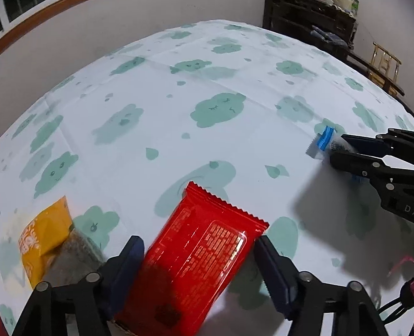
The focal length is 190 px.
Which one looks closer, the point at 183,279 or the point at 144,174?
the point at 183,279

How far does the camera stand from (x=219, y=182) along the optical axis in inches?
5.76

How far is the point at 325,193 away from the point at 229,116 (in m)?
0.119

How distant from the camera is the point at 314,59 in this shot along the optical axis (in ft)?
1.044

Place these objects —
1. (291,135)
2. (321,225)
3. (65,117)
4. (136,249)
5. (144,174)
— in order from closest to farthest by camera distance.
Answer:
1. (136,249)
2. (321,225)
3. (144,174)
4. (291,135)
5. (65,117)

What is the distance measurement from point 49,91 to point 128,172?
35.4 centimetres

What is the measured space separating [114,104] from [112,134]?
0.060 metres

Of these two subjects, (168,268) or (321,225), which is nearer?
(168,268)

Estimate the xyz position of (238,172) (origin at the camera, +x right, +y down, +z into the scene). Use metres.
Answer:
(0.025, 0.003, 0.151)

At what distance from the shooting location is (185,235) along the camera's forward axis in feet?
0.362

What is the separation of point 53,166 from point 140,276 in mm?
163

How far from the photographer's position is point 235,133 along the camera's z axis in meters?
0.175

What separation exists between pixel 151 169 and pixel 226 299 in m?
0.114

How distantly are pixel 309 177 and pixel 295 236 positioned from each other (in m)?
0.055

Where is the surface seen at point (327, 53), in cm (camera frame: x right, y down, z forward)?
(32.0, -31.7, 36.5)

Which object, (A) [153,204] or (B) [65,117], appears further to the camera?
(B) [65,117]

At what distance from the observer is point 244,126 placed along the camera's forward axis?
0.181 metres

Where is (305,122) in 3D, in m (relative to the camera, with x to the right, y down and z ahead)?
(0.109, -0.054, 0.189)

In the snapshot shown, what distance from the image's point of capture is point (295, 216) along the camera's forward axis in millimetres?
129

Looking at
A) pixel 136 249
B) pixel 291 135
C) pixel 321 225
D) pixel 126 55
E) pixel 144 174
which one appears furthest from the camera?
pixel 126 55

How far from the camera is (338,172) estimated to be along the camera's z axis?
15.2 cm

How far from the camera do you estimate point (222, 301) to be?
9.7cm

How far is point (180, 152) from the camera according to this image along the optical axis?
0.536ft
